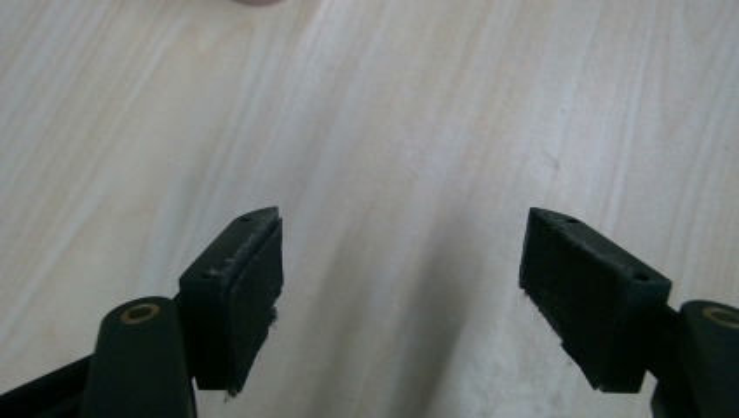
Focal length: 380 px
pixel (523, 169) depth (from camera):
138 mm
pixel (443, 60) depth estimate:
146 mm
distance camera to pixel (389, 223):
136 mm
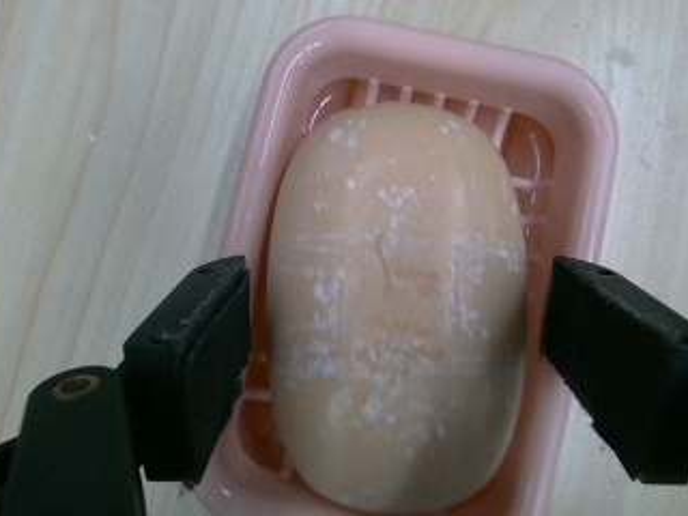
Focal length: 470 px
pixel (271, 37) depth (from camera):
143 mm
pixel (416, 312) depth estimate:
84 mm
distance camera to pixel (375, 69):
122 mm
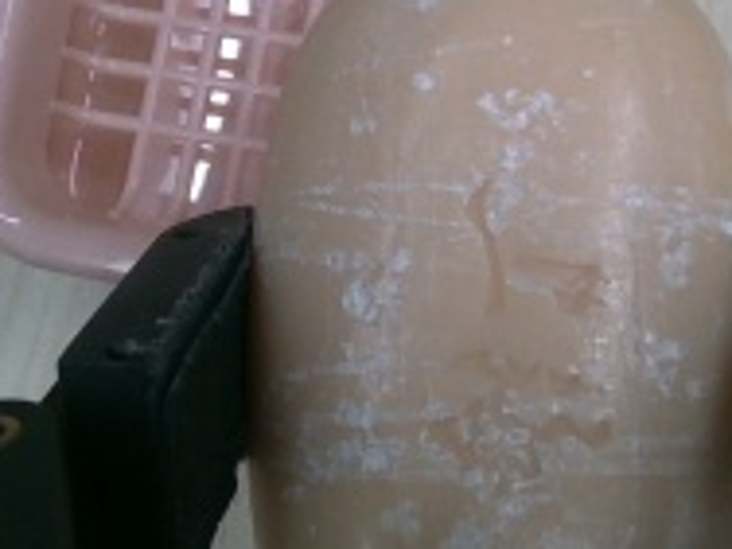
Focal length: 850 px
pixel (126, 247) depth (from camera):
136 mm
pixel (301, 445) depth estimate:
81 mm
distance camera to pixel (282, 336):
82 mm
